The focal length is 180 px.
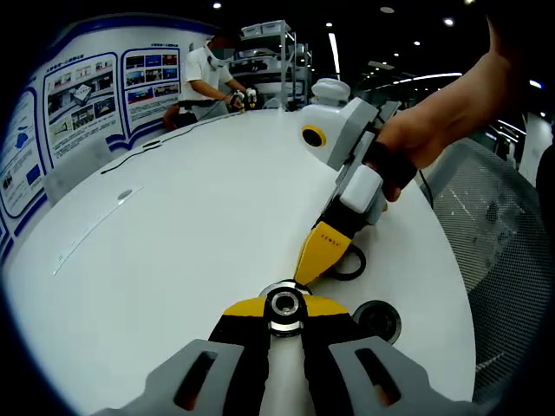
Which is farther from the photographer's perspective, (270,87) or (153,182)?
(270,87)

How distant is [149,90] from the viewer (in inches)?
55.57

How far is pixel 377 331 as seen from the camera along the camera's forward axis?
0.09 m

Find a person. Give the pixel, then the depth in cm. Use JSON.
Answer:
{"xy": [207, 74], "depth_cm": 105.2}

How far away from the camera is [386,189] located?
170 millimetres

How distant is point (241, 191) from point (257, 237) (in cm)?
11.0

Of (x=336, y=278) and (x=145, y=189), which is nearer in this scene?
(x=336, y=278)

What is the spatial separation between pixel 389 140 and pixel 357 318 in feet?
0.50

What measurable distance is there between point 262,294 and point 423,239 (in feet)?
0.69

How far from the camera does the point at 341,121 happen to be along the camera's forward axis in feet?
0.46

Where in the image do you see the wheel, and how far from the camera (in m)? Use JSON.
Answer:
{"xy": [284, 304], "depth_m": 0.128}

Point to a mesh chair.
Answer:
[511, 259]

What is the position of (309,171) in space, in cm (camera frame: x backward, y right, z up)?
(-34.1, 5.3, 7.9)

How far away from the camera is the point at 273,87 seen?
7.116 ft

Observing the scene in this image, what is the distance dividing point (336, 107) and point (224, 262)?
0.19 m

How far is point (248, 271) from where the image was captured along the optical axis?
16.5 cm

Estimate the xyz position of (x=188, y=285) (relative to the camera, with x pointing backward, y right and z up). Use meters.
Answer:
(-0.148, -0.087, -0.069)

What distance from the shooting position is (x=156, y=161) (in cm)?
45.4

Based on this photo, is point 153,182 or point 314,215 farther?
point 153,182

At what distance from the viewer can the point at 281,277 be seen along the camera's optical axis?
0.523ft
